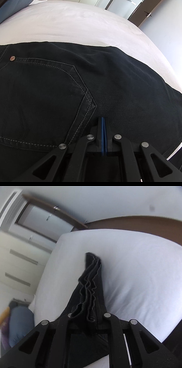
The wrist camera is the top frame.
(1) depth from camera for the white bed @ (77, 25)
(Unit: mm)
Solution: about 252 millimeters
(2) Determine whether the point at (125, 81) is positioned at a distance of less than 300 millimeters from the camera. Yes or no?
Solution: yes
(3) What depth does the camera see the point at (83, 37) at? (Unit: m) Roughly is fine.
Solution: about 0.21 meters
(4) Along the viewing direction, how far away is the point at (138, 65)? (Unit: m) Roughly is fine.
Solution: about 0.20 meters
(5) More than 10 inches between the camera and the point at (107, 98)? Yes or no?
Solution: no
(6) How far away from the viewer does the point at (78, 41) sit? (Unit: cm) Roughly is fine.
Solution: about 20 centimeters
